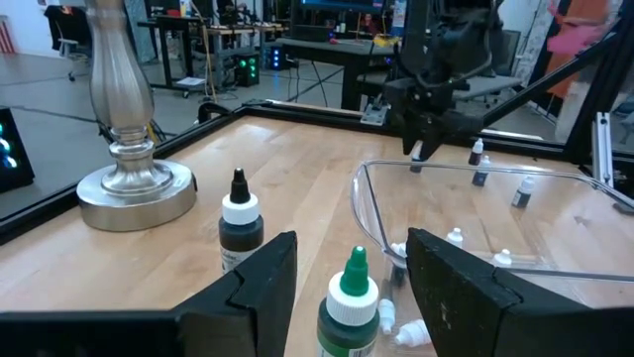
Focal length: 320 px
depth of pixel (19, 108)
In feet, please. Just the number. Answer: 10
Find out if the green-capped bottle at pixel (349, 308) is farther than 0.31 feet from the camera
Reply YES or NO. Answer: YES
Is pixel (127, 51) or pixel (214, 31) the nearer one? Answer: pixel (127, 51)
